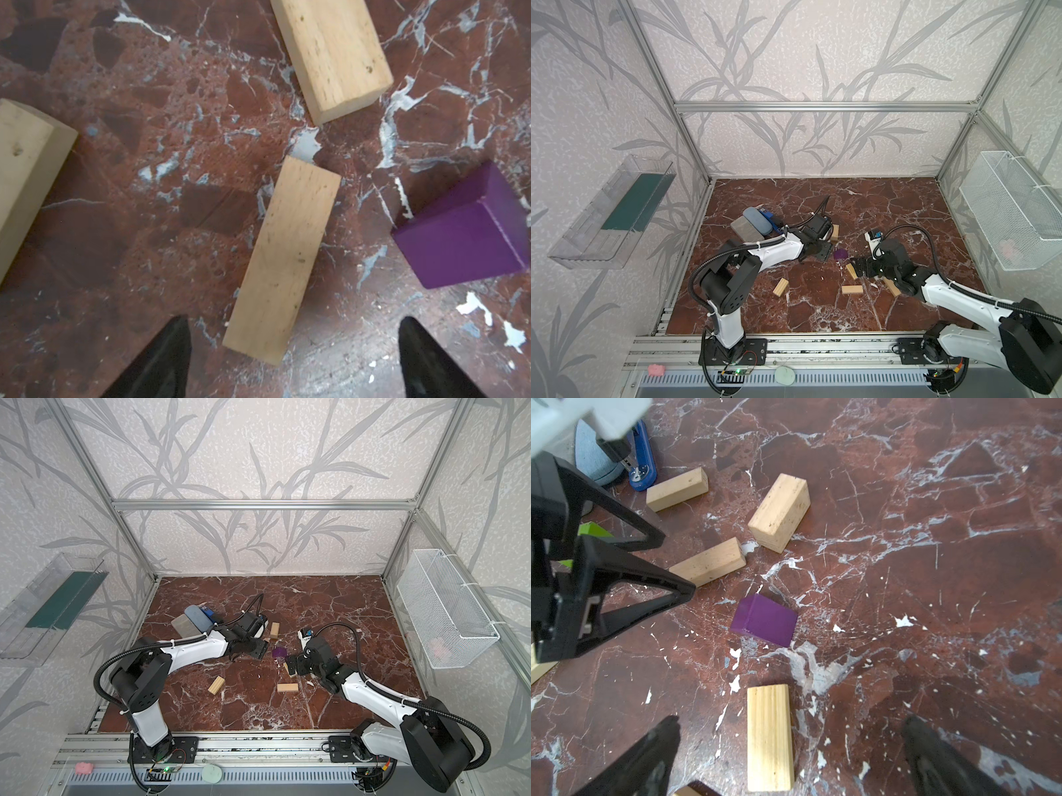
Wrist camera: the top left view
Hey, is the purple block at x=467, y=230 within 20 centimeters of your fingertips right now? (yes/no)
yes
